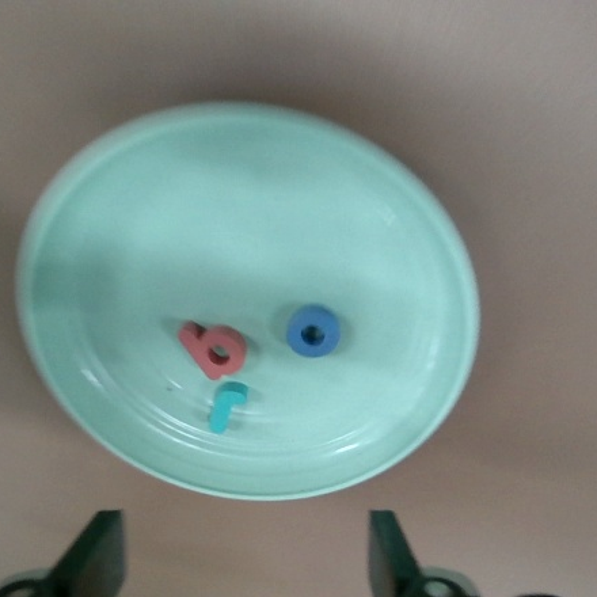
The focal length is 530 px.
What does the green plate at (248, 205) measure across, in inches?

~7.8 in

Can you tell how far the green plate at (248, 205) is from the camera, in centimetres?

~22.3 cm

